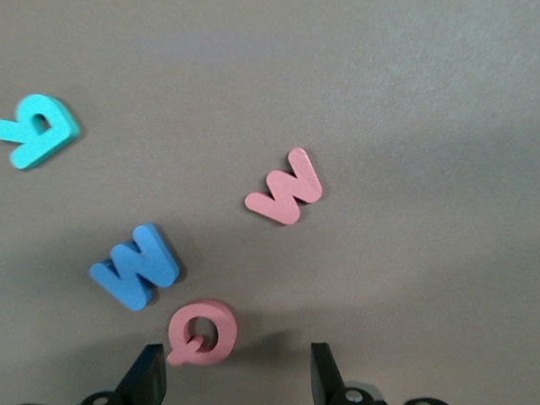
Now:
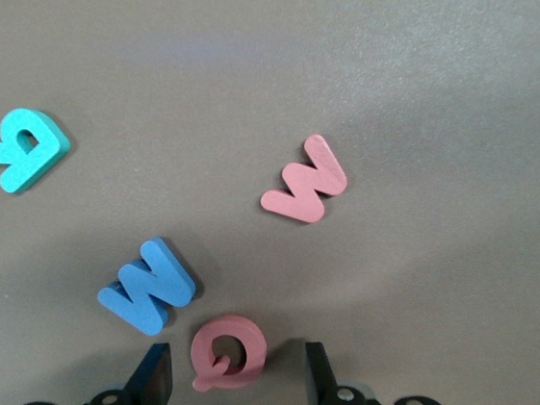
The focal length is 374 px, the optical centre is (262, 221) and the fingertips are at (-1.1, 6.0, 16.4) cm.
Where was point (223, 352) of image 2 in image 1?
[197, 332]
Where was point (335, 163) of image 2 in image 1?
[313, 174]
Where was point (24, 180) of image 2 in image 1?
[34, 158]
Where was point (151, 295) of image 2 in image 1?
[138, 275]
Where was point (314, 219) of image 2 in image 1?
[290, 222]
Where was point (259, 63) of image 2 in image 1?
[256, 79]
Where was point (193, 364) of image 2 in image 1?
[170, 340]
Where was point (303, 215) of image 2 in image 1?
[281, 217]
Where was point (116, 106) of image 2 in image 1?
[124, 101]
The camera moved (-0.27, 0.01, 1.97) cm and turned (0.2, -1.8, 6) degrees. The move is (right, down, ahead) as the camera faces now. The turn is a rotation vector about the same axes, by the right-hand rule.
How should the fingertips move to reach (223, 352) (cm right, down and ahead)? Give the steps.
In image 1: (197, 332)
Lens distortion: small
Corrected for the turn = (197, 332) rotated by (-0.2, 1.8, -6) degrees = (221, 338)
Parallax in y = 338 − 352 = -14 px
Pixels from centre = 338 − 221 = 117 px
Depth = (focal length × move down − pixels from centre × move ahead) ÷ parallax = (374 × 0.01 − 117 × 1.97) ÷ (-14) = (3.74 − 230.49) ÷ (-14) = -226.75 ÷ (-14) = 16.2 cm
Right of the camera = (x − centre x) × depth ÷ focal length = (223 − 262) × 16.2 ÷ 374 = -1.7 cm
Down from the camera = (y − centre y) × depth ÷ focal length = (352 − 221) × 16.2 ÷ 374 = 5.7 cm
From the fingertips = (right, down, depth) − fingertips = (-1.7, 5.7, 16.2) − (-1.1, 6.0, 16.4) = (-0.6, -0.3, -0.2) cm
Would closing now pinch that exact spot? yes
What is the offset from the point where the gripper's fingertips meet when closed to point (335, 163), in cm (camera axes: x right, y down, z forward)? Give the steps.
In image 1: (313, 174)
Lens distortion: small
Corrected for the turn = (313, 174) rotated by (-0.2, 1.8, -6) degrees = (320, 169)
Parallax in x = 320 − 335 = -15 px
Pixels from centre = 320 − 262 = 58 px
Depth = (focal length × move right − pixels from centre × move ahead) ÷ parallax = (374 × (-0.27) − 58 × 1.97) ÷ (-15) = (-100.98 − 114.26) ÷ (-15) = -215.24 ÷ (-15) = 14.3 cm
Right of the camera = (x − centre x) × depth ÷ focal length = (335 − 262) × 14.3 ÷ 374 = 2.8 cm
Down from the camera = (y − centre y) × depth ÷ focal length = (163 − 221) × 14.3 ÷ 374 = -2.2 cm
From the fingertips = (right, down, depth) − fingertips = (2.8, -2.2, 14.3) − (-1.1, 6.0, 16.4) = (3.9, -8.2, -2.1) cm
Would closing now pinch that exact spot? no
